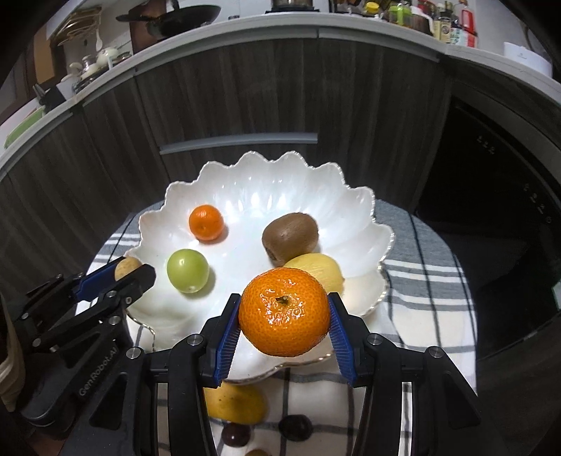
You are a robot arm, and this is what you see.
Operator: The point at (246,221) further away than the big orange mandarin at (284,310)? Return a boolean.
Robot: True
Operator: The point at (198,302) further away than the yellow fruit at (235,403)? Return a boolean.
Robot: True
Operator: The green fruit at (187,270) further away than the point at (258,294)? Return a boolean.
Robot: True
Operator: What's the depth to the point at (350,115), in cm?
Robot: 53.8
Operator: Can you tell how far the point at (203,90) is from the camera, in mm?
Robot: 504
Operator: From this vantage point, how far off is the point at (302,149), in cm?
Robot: 65.0
